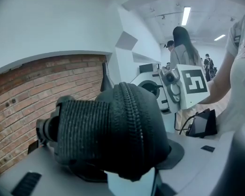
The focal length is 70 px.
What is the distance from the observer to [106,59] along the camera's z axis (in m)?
0.905

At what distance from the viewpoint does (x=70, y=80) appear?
1.959ft

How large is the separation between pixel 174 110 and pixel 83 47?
81.5 centimetres

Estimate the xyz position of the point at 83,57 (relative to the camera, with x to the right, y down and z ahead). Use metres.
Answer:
(-0.437, -0.447, 0.660)

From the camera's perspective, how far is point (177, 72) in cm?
11.6

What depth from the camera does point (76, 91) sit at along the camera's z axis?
66.4cm

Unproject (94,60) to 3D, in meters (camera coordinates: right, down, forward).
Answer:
(-0.345, -0.465, 0.785)

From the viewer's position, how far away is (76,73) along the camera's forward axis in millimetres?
633

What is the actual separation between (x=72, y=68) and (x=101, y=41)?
47.7cm

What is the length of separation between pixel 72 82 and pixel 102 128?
764 millimetres

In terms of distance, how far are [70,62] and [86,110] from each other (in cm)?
79.6

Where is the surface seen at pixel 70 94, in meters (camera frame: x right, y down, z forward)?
(-0.510, -0.026, 0.616)

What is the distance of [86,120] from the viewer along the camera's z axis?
1.88 inches

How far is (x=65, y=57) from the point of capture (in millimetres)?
511

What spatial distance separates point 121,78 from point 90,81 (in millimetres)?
394

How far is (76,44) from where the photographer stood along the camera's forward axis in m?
0.483

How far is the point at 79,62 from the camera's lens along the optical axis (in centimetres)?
64.0

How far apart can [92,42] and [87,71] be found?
338 millimetres
